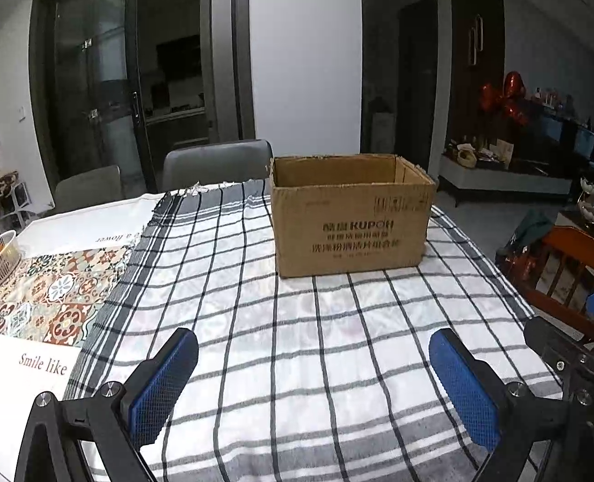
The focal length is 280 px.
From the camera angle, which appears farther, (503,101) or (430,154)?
(430,154)

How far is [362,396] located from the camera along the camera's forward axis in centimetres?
26.4

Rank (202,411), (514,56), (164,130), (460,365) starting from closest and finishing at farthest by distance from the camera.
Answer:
(460,365) < (202,411) < (514,56) < (164,130)

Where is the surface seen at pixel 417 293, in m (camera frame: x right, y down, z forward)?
(0.183, 0.079, 0.394)

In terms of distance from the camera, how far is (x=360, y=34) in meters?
1.191

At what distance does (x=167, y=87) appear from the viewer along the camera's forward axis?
3080 mm

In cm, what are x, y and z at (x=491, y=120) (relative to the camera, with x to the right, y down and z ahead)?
(190.6, -123.3, 210.9)

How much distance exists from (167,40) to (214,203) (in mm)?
3453

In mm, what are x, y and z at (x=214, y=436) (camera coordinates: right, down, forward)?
(-89, 200, 230)

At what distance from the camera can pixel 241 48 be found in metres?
1.210

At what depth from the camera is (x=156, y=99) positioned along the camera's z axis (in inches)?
123.60

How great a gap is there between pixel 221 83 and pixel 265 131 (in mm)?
426

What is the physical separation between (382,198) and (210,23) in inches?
66.97

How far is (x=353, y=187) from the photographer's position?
14.03 inches

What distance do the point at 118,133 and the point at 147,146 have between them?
24.0 cm

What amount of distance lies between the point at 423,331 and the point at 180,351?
0.327 metres

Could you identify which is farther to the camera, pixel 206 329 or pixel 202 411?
pixel 206 329

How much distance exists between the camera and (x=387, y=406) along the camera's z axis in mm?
249

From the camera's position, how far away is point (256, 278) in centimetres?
44.7

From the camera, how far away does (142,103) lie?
54.09 inches

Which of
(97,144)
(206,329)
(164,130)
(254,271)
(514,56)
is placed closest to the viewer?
(206,329)

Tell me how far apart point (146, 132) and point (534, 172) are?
11.387 ft

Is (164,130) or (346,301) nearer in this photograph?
(346,301)
